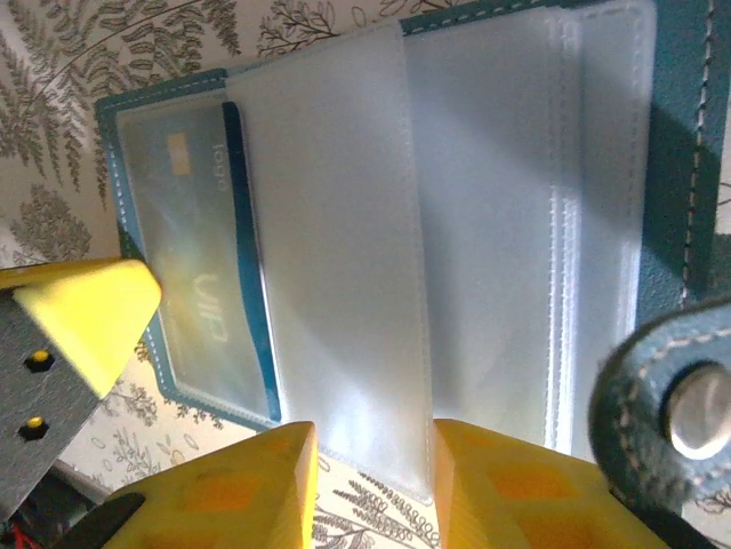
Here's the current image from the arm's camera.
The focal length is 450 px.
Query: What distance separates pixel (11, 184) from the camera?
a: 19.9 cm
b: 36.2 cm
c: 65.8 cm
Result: a
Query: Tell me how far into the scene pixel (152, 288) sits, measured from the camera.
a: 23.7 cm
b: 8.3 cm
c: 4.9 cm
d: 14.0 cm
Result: d
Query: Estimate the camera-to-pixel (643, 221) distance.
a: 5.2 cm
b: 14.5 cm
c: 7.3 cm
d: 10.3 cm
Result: c
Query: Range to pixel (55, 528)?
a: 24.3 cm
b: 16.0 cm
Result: a
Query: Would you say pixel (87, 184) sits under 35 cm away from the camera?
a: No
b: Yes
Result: b
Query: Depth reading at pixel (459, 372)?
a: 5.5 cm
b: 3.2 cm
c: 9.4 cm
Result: c
